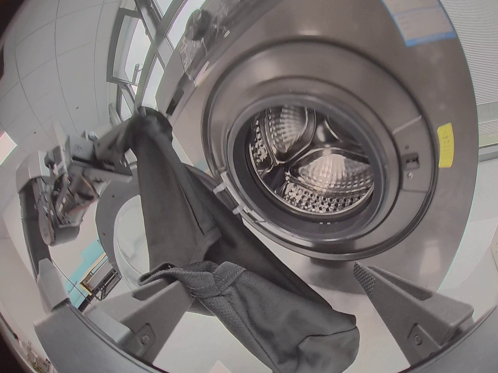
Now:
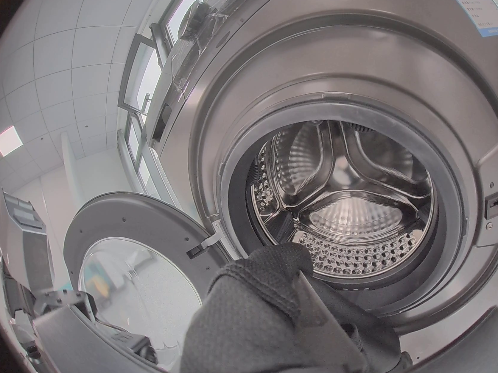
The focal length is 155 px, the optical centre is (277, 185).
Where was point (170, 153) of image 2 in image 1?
[183, 124]
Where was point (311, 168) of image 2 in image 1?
[299, 129]
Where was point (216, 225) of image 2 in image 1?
[223, 175]
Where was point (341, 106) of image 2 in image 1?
[300, 98]
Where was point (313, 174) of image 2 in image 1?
[300, 134]
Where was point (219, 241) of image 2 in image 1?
[226, 188]
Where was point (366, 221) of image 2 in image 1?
[344, 175]
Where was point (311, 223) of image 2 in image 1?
[300, 176]
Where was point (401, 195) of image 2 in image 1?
hidden
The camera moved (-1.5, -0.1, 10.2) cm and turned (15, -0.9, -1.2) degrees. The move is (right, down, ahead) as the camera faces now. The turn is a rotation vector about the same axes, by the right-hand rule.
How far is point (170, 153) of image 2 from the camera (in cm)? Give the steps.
In image 1: (183, 124)
Lens distortion: too large to triangulate
Depth ~ 26.7 cm
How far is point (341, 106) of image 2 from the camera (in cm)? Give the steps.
In image 1: (300, 98)
Lens distortion: too large to triangulate
Depth ~ 10.8 cm
